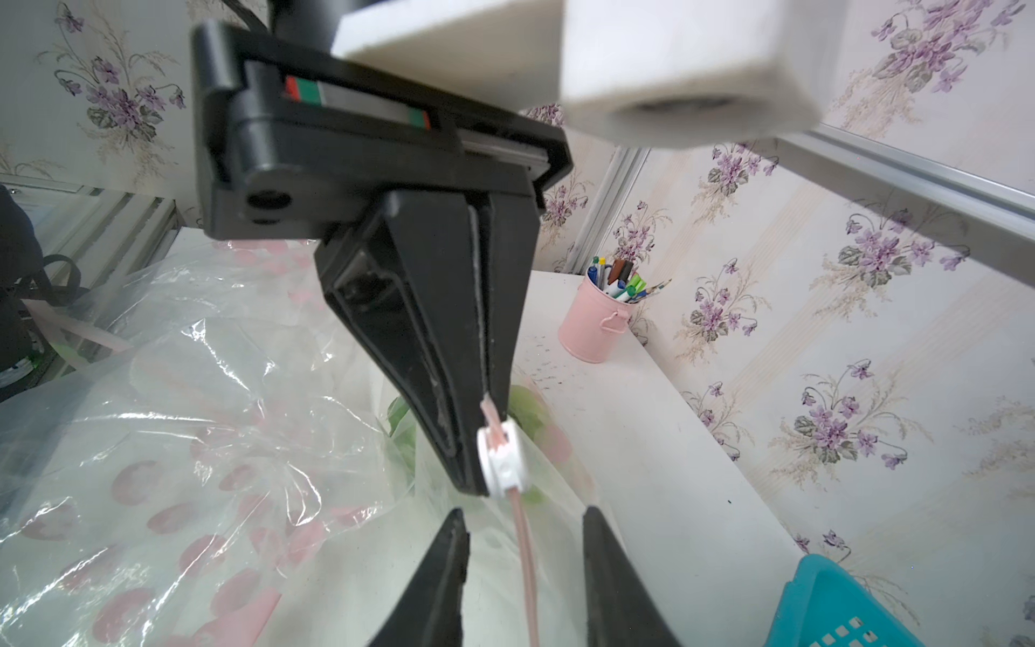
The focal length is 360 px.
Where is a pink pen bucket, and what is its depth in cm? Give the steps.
Location: (594, 324)
Opposite edges: (572, 355), (609, 296)
Size in pixels = √((609 − 572)² + (355 − 296)²) = 70 px
Actual size ≈ 11.1 cm
Distance from the camera = focal length × actual size / size in pixels = 360 × 11.1 / 70 = 57.1 cm
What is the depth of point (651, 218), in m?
0.716
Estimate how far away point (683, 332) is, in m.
0.647
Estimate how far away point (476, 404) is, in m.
0.102
